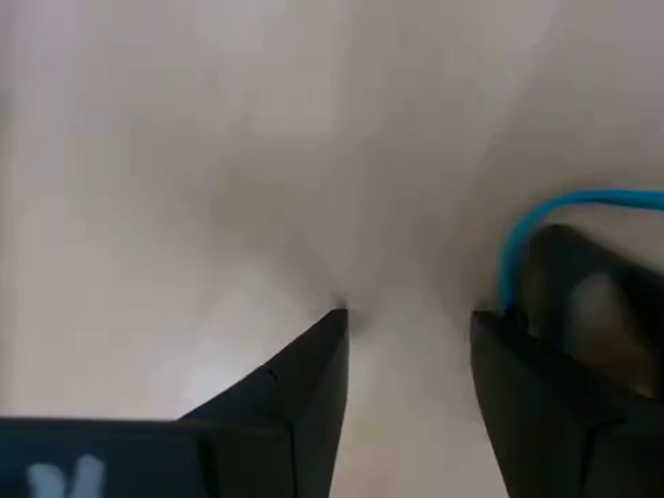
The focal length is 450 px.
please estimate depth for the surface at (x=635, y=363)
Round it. 3 in from the camera.
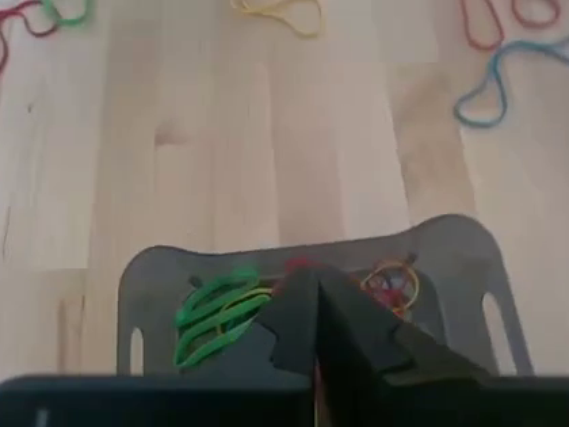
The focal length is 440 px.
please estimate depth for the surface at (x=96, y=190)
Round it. 13 in from the camera.
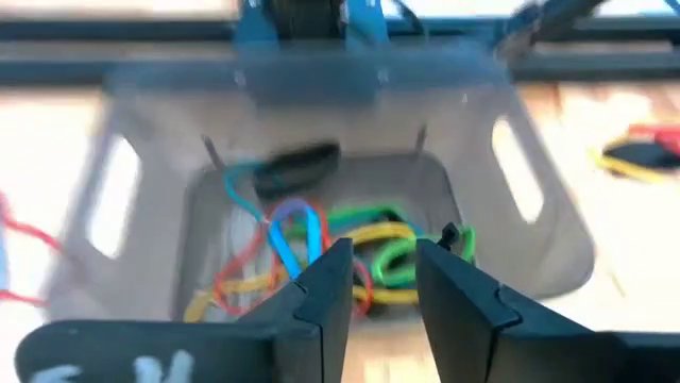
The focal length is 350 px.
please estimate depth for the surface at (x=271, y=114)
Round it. 8 in from the camera.
